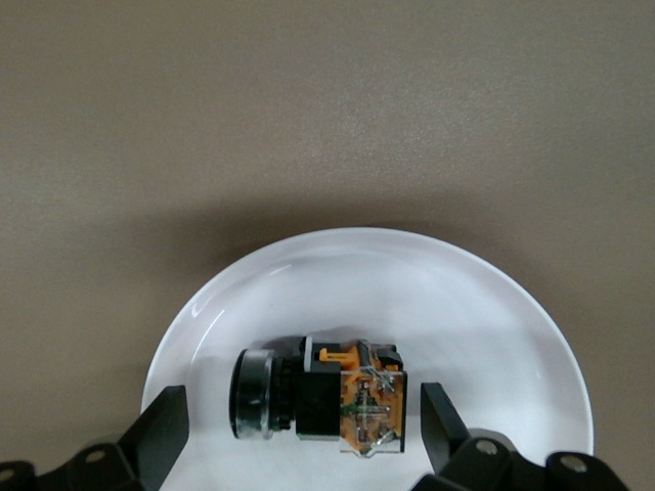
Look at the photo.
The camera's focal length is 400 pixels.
Is the white plate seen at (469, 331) located at the right of the gripper, in this picture?
Yes

In the gripper's own coordinates, how far up or down is the white plate from its approach axis? Roughly is fine.
2 cm up

Depth estimate for the white plate, please. Roughly is fine.
About 17 cm

